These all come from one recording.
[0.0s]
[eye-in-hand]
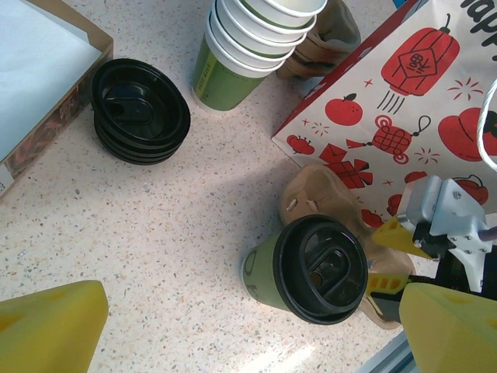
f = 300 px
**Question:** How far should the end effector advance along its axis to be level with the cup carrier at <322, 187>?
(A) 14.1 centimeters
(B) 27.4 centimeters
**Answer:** (B)

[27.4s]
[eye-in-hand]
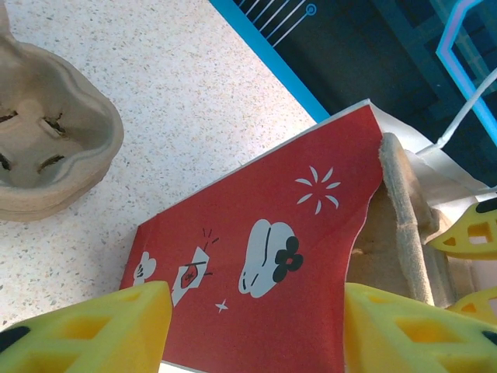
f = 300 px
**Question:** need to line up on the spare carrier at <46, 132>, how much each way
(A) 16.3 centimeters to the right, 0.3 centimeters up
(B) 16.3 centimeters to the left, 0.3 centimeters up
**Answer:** (B)

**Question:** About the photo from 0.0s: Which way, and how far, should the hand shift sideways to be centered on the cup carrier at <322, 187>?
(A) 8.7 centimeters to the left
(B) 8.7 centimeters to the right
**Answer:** (B)

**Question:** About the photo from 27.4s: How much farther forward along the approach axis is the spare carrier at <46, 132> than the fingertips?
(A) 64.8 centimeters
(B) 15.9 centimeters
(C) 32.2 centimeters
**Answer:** (B)

